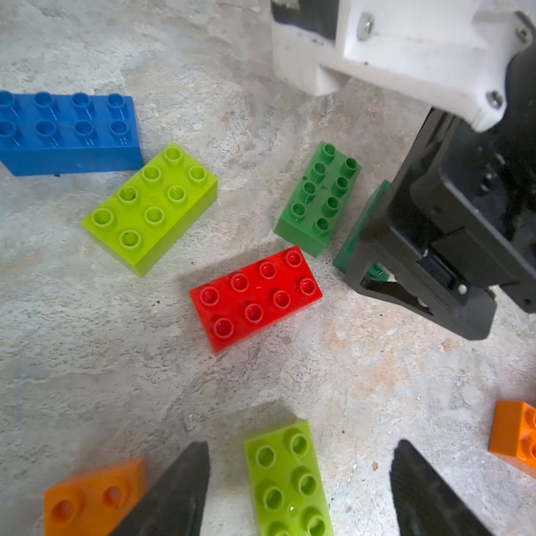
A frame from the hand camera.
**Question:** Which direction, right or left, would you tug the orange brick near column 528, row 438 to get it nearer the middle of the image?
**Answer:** left

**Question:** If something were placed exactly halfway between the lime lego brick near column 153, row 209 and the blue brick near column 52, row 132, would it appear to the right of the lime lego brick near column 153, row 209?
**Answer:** no

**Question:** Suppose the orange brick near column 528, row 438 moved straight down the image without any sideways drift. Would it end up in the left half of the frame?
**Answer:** no

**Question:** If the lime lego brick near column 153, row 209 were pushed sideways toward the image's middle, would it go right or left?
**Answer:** right

